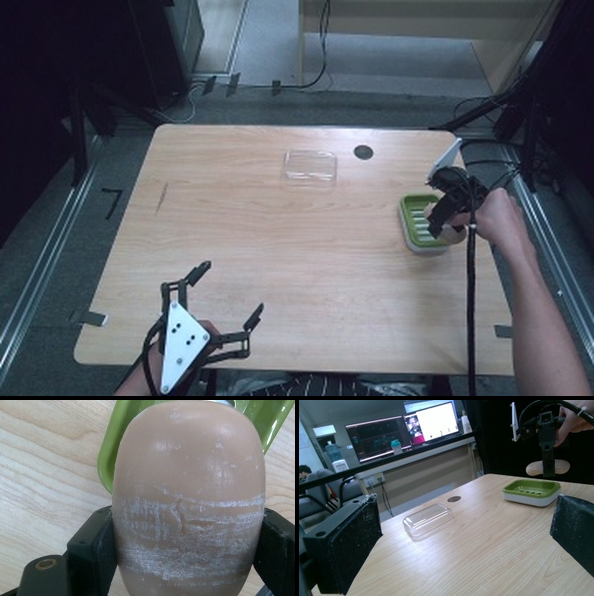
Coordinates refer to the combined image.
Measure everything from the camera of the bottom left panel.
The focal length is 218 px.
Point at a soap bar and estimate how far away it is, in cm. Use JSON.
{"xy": [188, 494], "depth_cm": 6.8}
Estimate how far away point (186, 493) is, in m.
0.068
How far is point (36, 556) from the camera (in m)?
0.194
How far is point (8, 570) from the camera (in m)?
0.199
